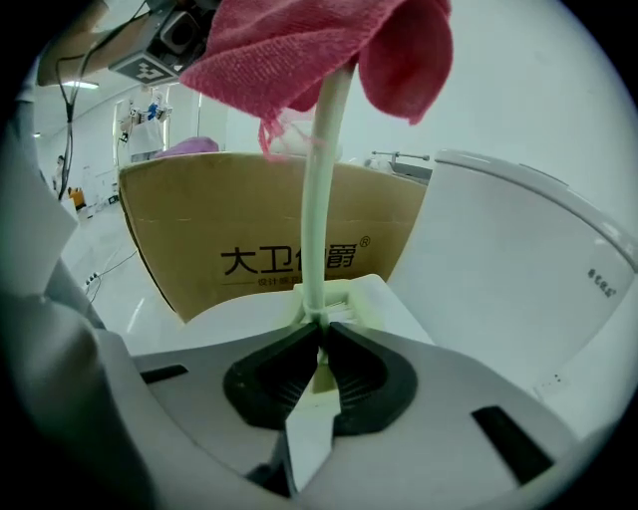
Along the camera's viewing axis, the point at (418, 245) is 0.271 meters out.
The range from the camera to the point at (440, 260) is 0.223 meters.
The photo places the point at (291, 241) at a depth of 0.343 meters.
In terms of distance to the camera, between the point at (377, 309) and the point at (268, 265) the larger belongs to the point at (268, 265).
